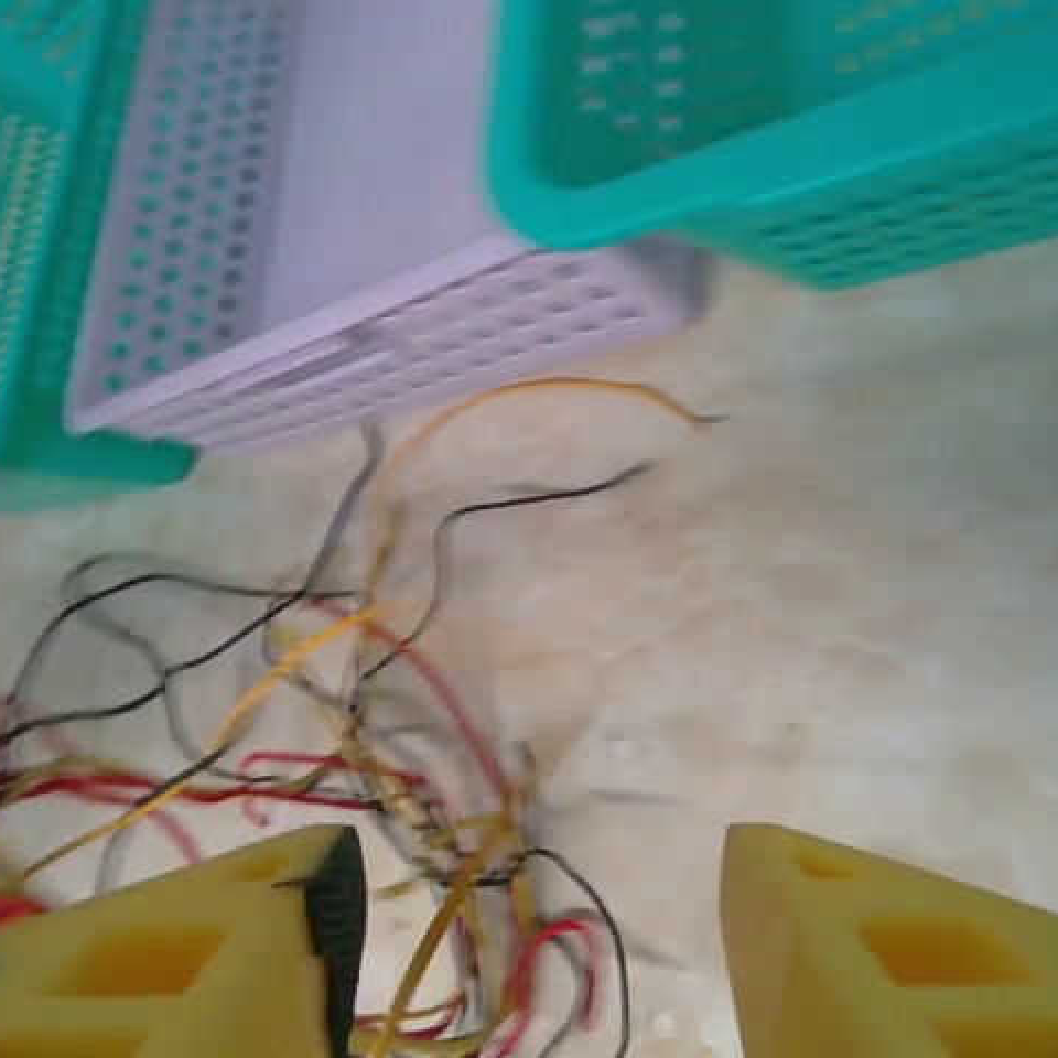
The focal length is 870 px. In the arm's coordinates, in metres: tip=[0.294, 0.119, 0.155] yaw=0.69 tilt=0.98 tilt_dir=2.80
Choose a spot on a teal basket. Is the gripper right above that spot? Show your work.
Teal basket: pixel (827, 142)
Spot straight below the gripper: (915, 852)
Error right in the image ~ 0.031 m (as if seen from straight overhead; perspective puts the point's pixel left of the landing spot)
Error up in the image ~ 0.111 m
Image right, in the arm's axes = (cos(yaw), sin(yaw)) = (cos(0.69), sin(0.69)) = (0.771, 0.637)
Image up, in the arm's axes = (-sin(yaw), cos(yaw)) = (-0.637, 0.771)
Move = error right * image right + error up * image up = 0.031 * (0.771, 0.637) + 0.111 * (-0.637, 0.771) = (-0.047, 0.105) m
Target = tip + move = (0.294, 0.119) + (-0.047, 0.105) = (0.247, 0.224) m
Length of the move = sqrt((-0.047)**2 + 0.105**2) = 0.115 m
Lined up (within 0.02 m)? 0.115 >= 0.02, so no
